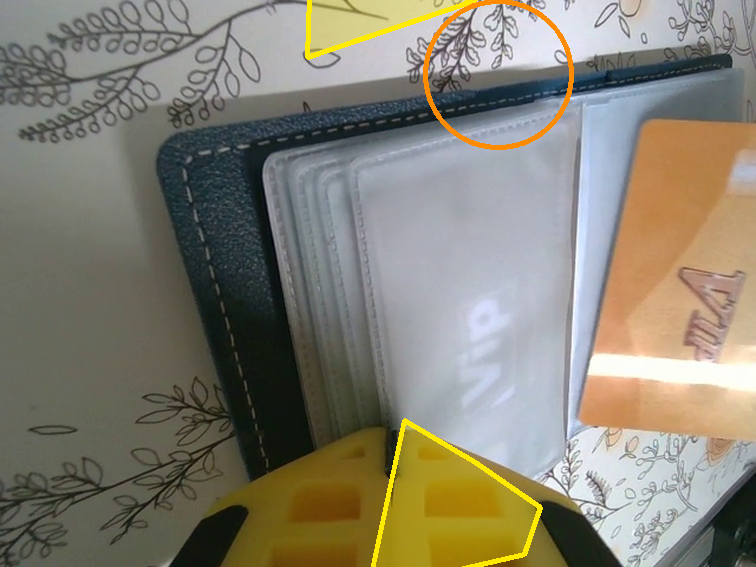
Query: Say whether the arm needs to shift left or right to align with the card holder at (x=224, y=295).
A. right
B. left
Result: B.
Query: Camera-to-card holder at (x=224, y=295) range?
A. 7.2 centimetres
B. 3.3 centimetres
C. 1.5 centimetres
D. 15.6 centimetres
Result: A.
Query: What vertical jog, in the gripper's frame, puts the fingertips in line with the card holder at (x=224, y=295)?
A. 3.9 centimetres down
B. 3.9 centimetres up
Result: B.
